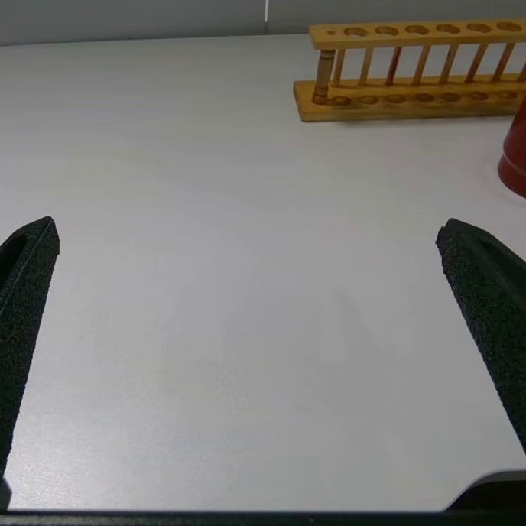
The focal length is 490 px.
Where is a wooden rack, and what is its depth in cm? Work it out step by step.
Pixel: (446, 95)
Opposite edges: (416, 22), (419, 117)
Span in the image = √((419 - 416)² + (117 - 22)²) = 95 px
Actual span ≈ 7.7 cm
Distance from the camera = focal length × actual span / span in the image = 490 × 7.7 / 95 = 39.7 cm
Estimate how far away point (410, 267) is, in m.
0.315
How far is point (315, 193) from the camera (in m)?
0.364
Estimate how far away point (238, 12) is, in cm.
53.3
